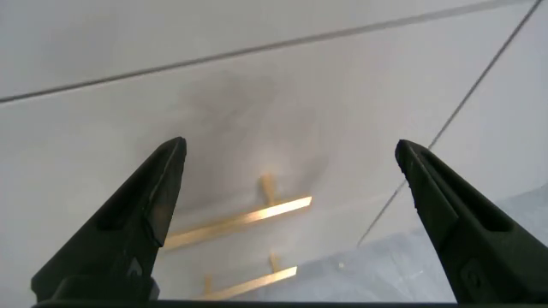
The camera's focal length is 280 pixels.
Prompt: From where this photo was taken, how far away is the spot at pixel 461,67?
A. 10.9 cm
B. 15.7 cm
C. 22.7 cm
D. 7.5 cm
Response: C

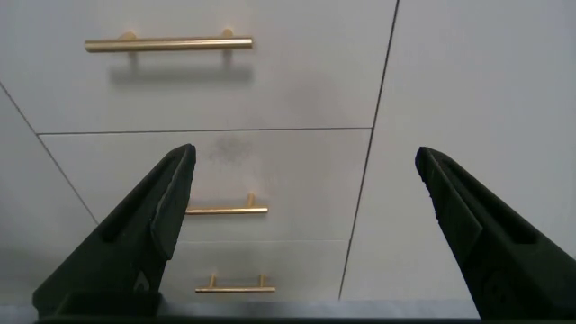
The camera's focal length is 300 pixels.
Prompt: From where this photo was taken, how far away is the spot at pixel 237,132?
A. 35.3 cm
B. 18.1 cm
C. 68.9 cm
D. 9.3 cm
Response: A

